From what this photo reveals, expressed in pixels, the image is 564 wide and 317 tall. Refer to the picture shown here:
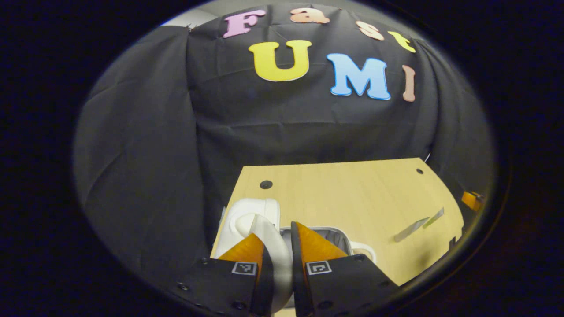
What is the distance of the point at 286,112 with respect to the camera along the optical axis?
778mm

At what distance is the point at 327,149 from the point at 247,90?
64.2cm

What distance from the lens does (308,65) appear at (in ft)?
2.00

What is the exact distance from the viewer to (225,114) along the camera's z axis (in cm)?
83.0

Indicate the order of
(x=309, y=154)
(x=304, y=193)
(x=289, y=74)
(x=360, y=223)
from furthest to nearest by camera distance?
(x=309, y=154)
(x=289, y=74)
(x=304, y=193)
(x=360, y=223)

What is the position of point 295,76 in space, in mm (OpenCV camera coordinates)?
(81, -534, 651)

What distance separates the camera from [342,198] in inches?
18.61

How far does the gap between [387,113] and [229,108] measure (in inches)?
40.07

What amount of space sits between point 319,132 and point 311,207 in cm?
52.9

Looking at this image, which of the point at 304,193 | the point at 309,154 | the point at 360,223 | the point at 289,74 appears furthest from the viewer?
the point at 309,154

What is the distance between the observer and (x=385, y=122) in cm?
69.1

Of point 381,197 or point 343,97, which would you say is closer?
point 381,197

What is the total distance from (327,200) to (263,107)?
2.202ft

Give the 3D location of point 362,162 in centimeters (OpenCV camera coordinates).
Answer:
(42.6, 0.5, 65.0)

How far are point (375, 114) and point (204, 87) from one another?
114.0 cm

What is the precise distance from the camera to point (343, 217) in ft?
1.31

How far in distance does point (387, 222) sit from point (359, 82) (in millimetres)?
814

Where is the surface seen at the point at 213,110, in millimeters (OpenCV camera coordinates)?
(-463, -392, 825)

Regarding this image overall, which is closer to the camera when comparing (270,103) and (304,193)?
(304,193)

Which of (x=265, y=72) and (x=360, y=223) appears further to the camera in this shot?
(x=265, y=72)

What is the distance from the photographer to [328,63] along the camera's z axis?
595mm

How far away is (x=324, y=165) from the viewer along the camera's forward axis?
2.152ft

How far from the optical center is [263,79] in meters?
0.69
